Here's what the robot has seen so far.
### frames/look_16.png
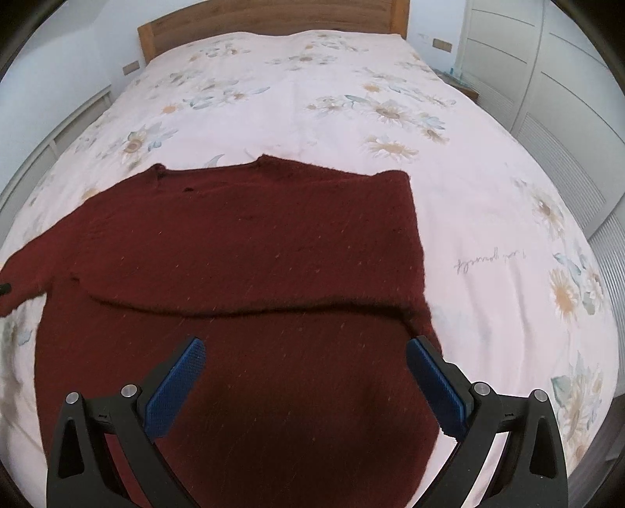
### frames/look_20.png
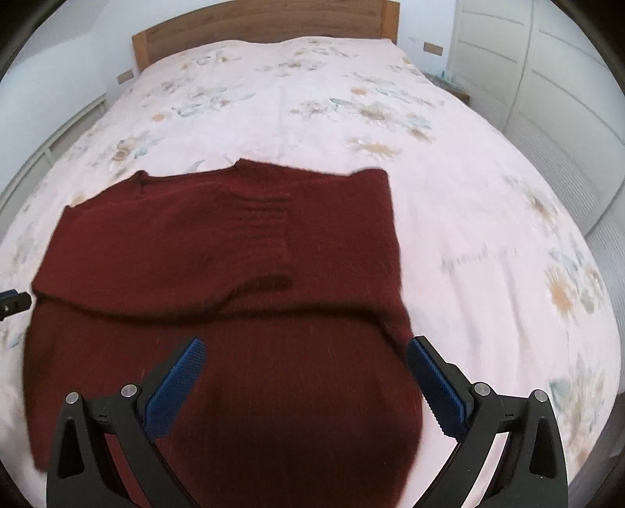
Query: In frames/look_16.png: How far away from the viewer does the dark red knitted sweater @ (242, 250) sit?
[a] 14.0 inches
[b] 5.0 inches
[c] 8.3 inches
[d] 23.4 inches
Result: [c]
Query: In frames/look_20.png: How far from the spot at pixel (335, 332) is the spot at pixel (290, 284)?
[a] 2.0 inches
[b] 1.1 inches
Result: [a]
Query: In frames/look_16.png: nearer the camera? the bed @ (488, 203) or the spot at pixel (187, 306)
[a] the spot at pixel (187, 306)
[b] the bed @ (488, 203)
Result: [a]
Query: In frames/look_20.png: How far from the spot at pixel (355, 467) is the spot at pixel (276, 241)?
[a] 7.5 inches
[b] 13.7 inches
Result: [a]
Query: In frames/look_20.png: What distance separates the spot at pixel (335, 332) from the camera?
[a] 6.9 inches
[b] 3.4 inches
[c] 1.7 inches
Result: [a]
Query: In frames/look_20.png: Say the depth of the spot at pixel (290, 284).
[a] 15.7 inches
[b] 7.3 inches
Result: [b]
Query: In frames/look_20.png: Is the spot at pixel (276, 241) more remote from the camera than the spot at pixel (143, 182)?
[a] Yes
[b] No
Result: [b]
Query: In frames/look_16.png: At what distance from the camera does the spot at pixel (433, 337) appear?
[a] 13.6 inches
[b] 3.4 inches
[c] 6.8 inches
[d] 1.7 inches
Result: [c]
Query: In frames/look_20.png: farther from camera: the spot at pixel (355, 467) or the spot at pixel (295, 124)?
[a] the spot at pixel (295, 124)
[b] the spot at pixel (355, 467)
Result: [a]
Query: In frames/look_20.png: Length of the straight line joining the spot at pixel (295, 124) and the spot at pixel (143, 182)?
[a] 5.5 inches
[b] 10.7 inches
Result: [b]
